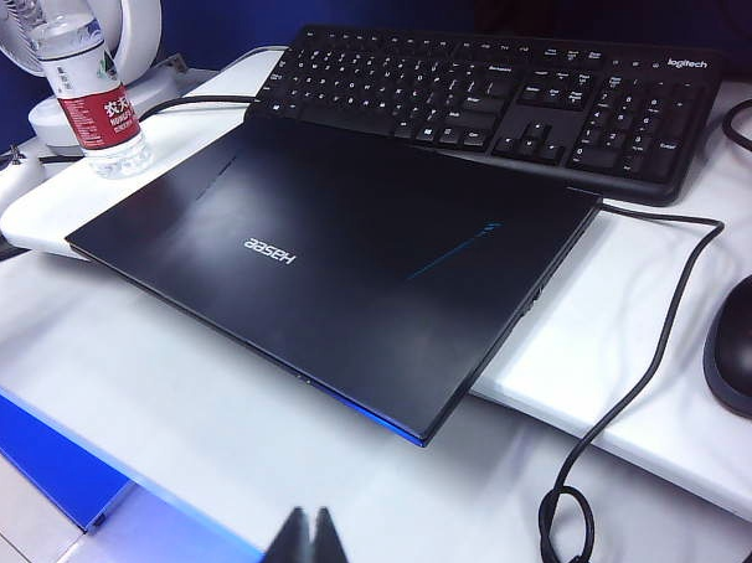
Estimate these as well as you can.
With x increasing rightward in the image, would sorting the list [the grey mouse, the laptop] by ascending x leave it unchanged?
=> no
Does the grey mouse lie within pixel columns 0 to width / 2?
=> no
